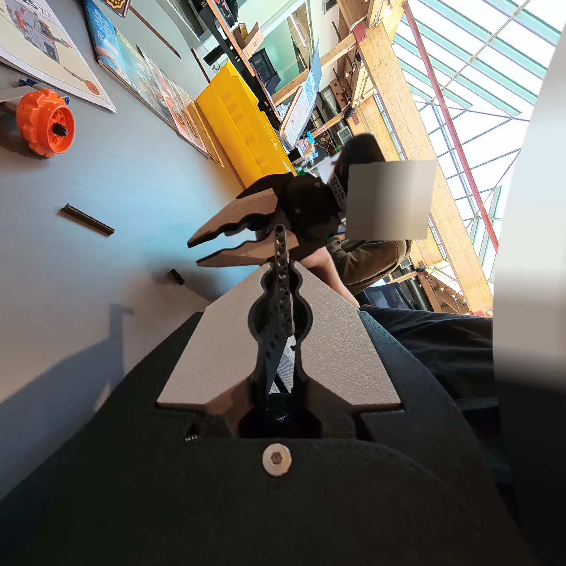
Measured from the camera, pixel (105, 86) is 274 mm away.
Measured from the camera, pixel (234, 336) is 85 mm away.
Measured from the camera, pixel (523, 43) is 4520 mm away.
Measured from the camera, pixel (220, 85) is 516 mm away.
Measured from the camera, pixel (298, 193) is 265 mm away.
Measured from the camera, pixel (283, 281) is 141 mm away.
From the viewpoint of this photo, pixel (259, 430) is 219 mm away.
